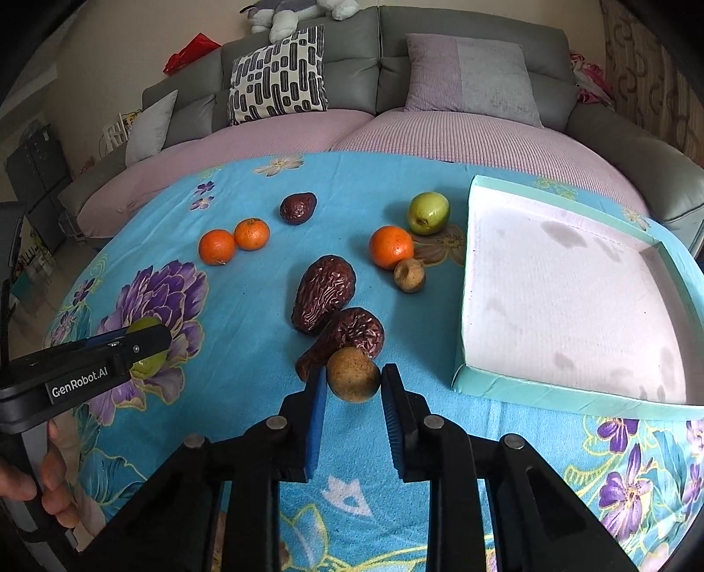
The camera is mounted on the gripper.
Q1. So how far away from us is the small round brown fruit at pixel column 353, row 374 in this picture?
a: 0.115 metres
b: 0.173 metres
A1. a: 0.115 metres

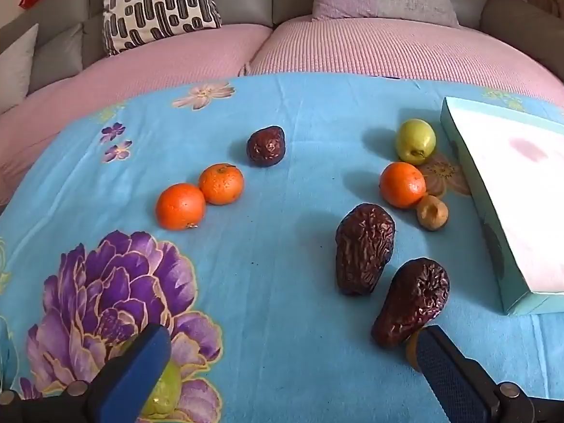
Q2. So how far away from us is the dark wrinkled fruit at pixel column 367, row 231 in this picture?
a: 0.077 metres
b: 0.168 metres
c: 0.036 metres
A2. b: 0.168 metres

